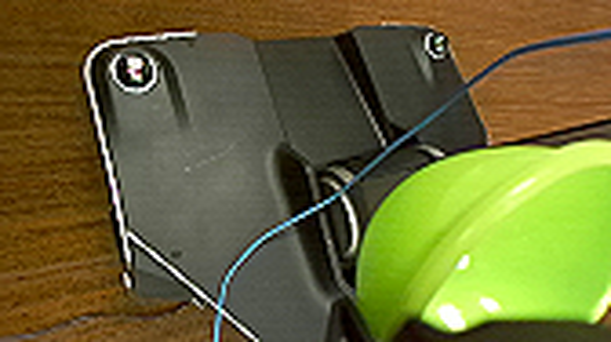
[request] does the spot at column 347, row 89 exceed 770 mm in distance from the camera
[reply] no
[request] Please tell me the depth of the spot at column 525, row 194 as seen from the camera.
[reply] 101 mm
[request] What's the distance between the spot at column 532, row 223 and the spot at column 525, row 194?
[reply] 55 mm
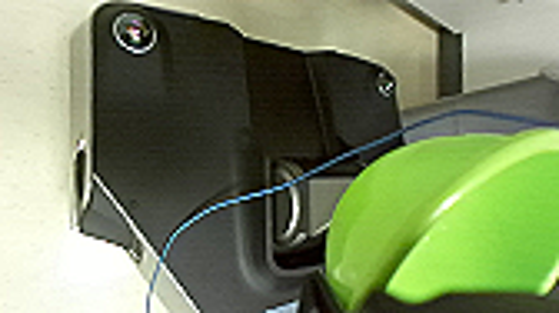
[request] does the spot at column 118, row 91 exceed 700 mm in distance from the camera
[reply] no
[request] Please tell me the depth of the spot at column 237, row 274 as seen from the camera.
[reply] 435 mm
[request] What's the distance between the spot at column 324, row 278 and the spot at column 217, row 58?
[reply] 432 mm
